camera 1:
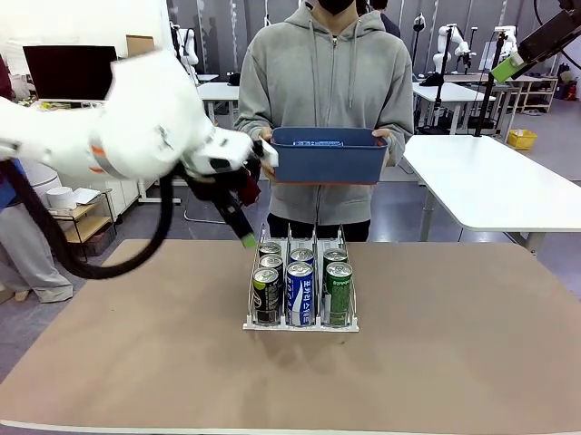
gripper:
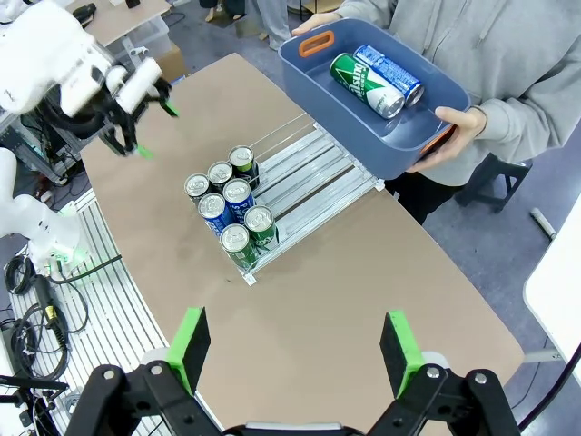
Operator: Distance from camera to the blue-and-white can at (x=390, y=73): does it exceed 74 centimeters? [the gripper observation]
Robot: No
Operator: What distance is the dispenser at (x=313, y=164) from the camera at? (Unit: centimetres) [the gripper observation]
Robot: 76.8 centimeters
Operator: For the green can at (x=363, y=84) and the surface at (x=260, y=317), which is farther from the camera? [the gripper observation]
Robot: The surface at (x=260, y=317)
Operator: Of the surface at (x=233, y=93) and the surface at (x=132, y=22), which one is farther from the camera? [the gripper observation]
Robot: The surface at (x=132, y=22)
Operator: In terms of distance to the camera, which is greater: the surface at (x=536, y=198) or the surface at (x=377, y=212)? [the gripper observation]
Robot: The surface at (x=536, y=198)
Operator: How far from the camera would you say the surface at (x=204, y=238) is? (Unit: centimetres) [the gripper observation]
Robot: 71.7 centimeters
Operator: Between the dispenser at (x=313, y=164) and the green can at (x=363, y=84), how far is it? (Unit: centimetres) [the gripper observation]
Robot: 28.8 centimeters
